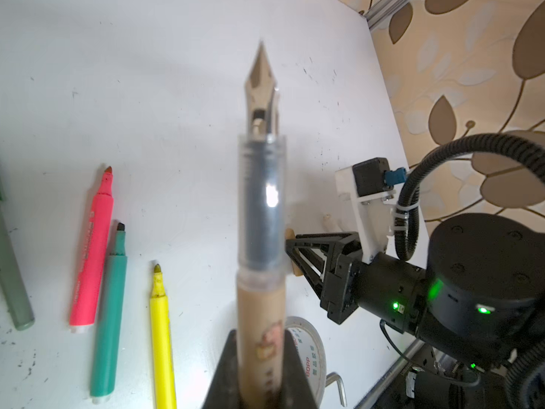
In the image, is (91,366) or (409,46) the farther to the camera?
(409,46)

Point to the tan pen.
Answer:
(261,211)

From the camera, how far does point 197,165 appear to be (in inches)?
10.69

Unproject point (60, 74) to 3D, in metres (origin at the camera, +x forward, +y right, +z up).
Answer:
(0.207, -0.186, 0.106)

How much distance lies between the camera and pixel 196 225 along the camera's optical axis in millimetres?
256

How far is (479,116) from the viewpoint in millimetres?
583

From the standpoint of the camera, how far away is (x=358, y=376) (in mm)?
360

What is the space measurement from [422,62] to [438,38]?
0.05 m

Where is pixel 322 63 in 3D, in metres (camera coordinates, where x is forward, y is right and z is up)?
(0.487, 0.096, 0.256)

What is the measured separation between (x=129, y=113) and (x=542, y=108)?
72.6 cm

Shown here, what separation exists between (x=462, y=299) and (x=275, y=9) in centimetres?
47.1

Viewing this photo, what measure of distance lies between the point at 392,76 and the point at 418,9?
0.15m

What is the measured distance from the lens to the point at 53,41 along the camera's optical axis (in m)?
0.21

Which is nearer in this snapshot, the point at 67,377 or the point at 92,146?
the point at 67,377

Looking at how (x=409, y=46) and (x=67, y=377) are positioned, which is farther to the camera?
(x=409, y=46)

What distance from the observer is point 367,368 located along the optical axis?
37.6cm

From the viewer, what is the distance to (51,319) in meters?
0.17

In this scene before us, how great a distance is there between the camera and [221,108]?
0.31 meters
